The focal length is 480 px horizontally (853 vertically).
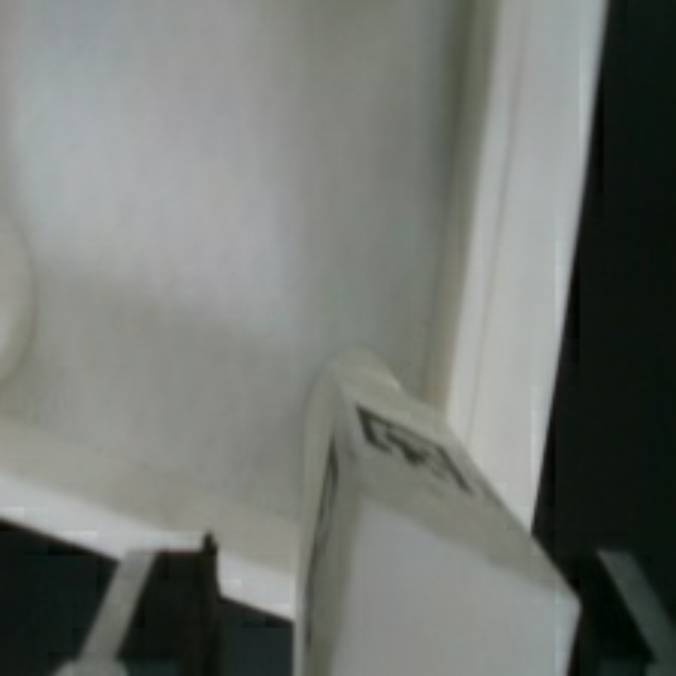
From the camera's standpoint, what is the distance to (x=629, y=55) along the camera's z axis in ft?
0.507

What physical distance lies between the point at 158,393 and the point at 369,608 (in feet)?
0.339

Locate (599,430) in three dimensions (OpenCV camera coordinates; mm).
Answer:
(87, 19, 163)

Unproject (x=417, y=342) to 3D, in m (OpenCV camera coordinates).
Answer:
(0.024, 0.002, 0.154)

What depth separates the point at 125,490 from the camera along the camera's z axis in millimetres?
135

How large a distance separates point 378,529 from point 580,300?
0.121m

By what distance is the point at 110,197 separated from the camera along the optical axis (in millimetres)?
143

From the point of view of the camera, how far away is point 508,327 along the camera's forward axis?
0.417 feet

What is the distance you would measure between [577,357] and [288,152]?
0.103 metres

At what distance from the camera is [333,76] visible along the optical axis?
5.77 inches

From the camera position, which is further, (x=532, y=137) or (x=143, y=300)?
(x=143, y=300)

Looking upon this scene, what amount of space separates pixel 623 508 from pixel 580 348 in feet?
0.119

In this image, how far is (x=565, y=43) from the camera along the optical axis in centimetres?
12.3

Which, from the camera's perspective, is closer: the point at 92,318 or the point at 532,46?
the point at 532,46

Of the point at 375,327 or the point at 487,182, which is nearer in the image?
the point at 487,182

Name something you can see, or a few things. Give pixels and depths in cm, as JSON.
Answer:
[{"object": "leg", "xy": [417, 538], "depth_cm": 6.6}]

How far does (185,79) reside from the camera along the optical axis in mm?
142

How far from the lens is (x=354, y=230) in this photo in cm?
15.0
